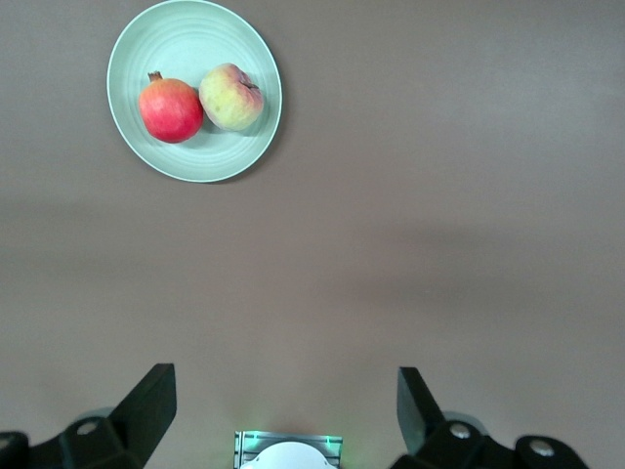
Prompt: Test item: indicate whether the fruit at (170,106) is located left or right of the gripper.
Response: left

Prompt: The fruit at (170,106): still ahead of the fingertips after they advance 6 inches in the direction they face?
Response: yep

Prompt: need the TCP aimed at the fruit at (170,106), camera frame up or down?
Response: up

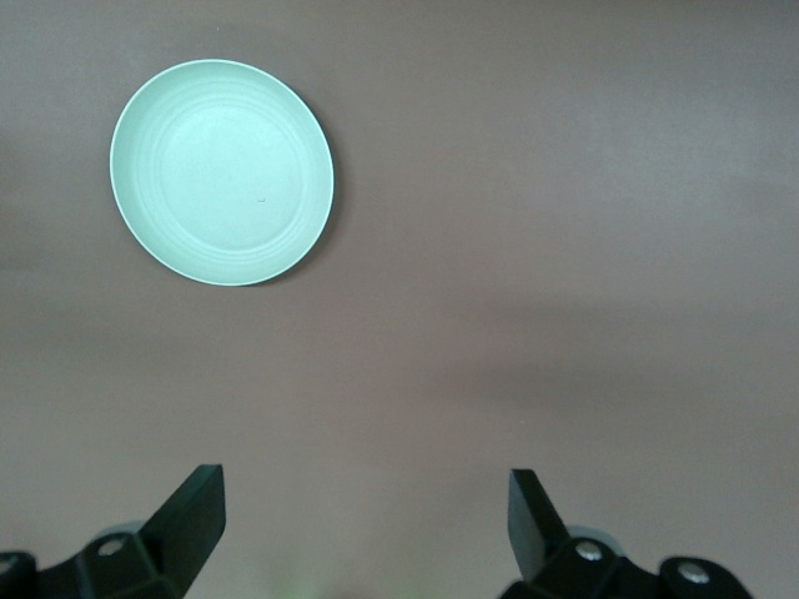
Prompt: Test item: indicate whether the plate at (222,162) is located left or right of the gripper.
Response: left

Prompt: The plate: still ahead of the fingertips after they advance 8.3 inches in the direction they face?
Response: yep

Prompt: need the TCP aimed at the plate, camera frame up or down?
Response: up

